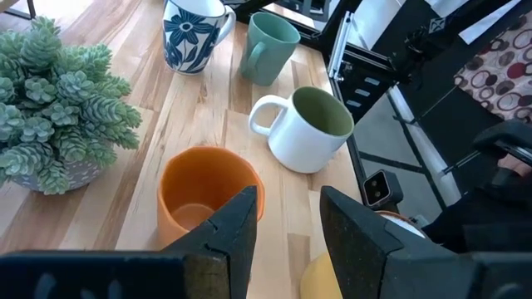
[INFO] wrist image vertical delta from the gripper axis to the flower-pattern mug at [198, 20]: up 3.9 inches
[INFO] tool tip to the white mug at [309, 131]: 9.4 inches
[INFO] the green mug at [267, 63] gripper-relative location: left 0.5 inches; up 1.6 inches; forward 15.3 inches
[INFO] L/R offset from the gripper to the flower-pattern mug at [198, 20]: left 4.2 inches
[INFO] the orange mug at [208, 174] offset left or right of the fingertips: left 2.7 inches
[INFO] the flower-pattern mug at [198, 20] observed depth: 14.4 inches
